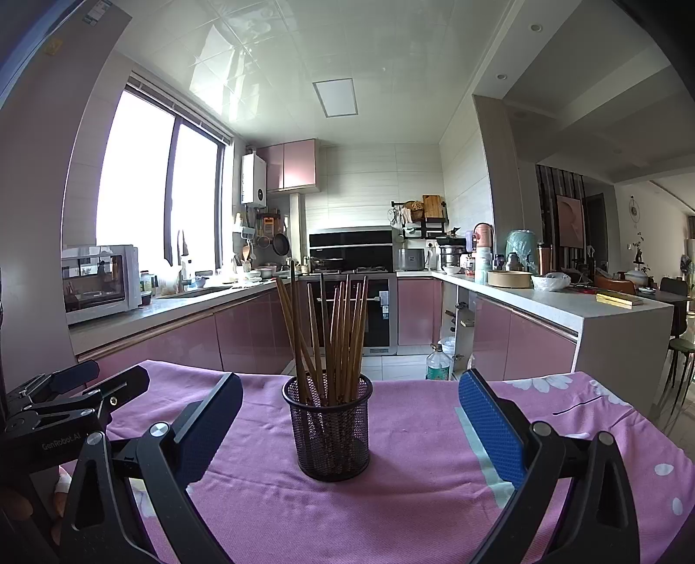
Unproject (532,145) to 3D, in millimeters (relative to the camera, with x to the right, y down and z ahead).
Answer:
(2096, -1774, 2128)

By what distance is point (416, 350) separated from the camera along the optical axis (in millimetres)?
2432

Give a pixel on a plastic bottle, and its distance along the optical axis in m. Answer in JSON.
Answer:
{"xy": [438, 362], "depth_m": 1.706}

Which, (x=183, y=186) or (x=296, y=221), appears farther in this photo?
(x=296, y=221)

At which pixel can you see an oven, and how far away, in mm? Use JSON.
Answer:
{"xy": [373, 325], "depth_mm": 2439}

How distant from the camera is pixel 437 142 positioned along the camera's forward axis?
2.519 metres

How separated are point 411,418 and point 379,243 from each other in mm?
2519

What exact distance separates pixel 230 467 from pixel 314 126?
8.978 feet

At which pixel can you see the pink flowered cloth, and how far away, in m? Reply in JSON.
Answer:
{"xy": [413, 490], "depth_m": 0.205}

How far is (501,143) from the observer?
4.739 ft

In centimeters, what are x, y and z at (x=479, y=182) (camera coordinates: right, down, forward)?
(96.6, -87.0, 166.9)

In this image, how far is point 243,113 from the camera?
1.757m

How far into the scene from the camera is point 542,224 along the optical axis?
259.7cm

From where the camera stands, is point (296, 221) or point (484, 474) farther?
point (296, 221)

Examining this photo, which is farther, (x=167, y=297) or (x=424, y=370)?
(x=424, y=370)

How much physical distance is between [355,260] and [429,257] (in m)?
0.765

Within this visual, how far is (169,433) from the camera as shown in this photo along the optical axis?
63 millimetres

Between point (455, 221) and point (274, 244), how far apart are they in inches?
75.35

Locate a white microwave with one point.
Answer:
[100, 282]

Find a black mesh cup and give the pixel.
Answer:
(328, 427)

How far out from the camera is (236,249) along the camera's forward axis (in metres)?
2.291

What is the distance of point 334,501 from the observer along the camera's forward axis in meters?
0.197
